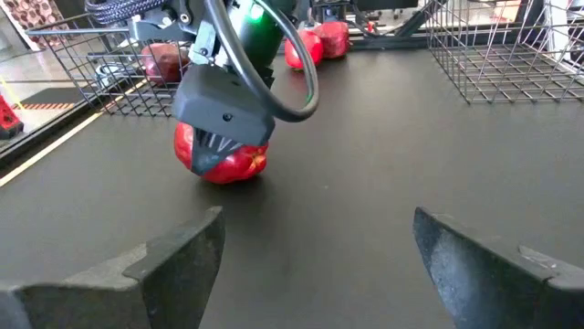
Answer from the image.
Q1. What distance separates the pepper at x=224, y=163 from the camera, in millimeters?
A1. ~266 millimeters

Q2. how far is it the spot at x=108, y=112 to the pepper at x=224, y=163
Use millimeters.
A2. ~303 millimeters

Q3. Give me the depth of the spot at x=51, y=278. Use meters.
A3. ~0.224 meters

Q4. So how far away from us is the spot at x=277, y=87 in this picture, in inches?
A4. ~18.6 inches

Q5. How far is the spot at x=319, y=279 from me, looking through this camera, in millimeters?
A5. ~203 millimeters

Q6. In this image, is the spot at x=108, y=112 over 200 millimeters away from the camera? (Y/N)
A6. Y

